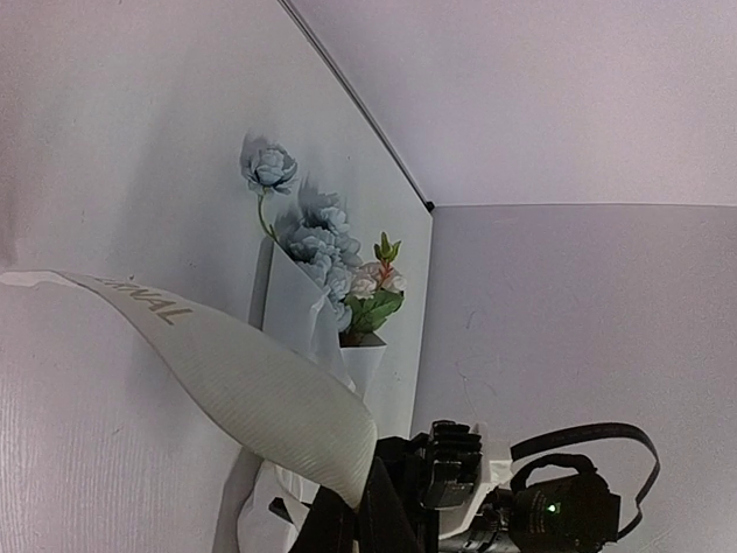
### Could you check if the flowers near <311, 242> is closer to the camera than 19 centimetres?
No.

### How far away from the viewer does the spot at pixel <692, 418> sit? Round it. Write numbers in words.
Sixty-six centimetres.

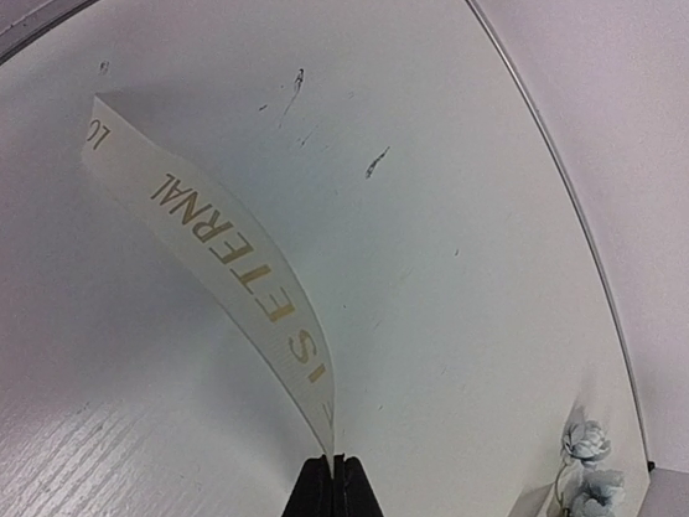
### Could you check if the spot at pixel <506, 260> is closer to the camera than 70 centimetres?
Yes.

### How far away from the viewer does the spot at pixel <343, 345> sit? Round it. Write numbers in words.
Twenty-two centimetres.

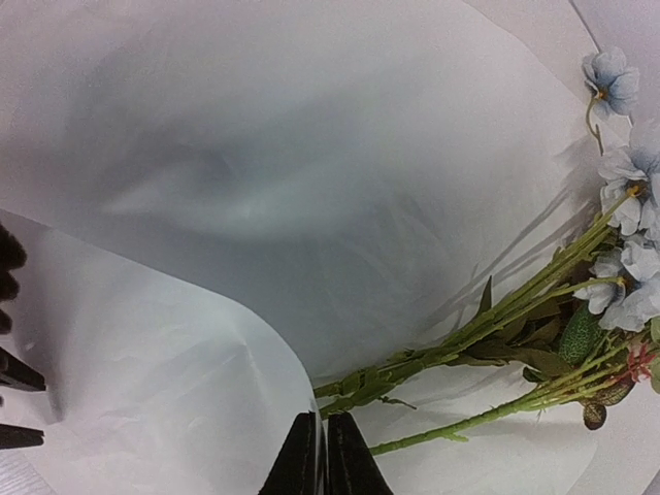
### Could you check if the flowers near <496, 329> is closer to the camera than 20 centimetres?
Yes.

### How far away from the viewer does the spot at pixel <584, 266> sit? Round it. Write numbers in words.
Nineteen centimetres.

